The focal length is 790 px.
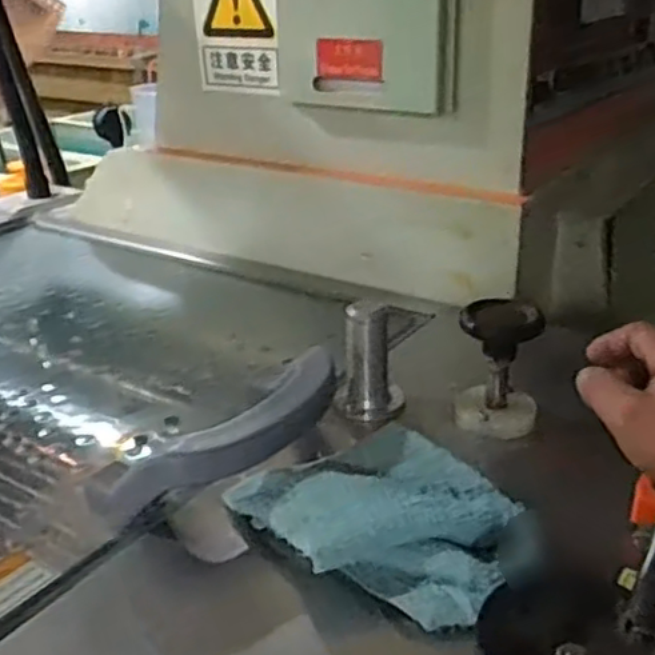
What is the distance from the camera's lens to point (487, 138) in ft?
3.065

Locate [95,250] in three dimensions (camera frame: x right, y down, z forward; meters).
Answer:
(-0.364, -0.122, 1.260)

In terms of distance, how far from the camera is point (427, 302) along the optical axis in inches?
39.67

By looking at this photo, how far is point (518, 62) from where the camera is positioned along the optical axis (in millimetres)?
883

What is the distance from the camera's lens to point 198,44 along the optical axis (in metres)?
1.140

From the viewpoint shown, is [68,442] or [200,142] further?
[200,142]

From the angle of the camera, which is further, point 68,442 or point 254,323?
point 254,323

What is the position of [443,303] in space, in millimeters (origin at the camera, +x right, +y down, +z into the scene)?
(146, -30, 993)

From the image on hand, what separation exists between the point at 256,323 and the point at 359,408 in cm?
28.6

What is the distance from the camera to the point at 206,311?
3.444 ft

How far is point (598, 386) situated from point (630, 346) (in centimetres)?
3.6

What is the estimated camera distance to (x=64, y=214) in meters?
1.380

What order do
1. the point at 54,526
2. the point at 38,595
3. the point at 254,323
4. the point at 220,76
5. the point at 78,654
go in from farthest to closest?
the point at 220,76
the point at 254,323
the point at 54,526
the point at 38,595
the point at 78,654

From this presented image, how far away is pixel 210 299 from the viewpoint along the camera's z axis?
1.078m

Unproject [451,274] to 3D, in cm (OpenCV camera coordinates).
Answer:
(15.8, -6.8, 100.7)

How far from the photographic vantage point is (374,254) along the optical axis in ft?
3.572

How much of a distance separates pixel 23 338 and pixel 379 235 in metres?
0.469

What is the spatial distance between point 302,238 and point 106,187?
0.375 m

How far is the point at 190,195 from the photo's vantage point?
4.067 feet

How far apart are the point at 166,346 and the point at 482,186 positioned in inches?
17.04

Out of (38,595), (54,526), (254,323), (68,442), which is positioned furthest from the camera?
(254,323)

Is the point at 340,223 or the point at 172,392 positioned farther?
the point at 340,223

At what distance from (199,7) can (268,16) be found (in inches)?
5.04
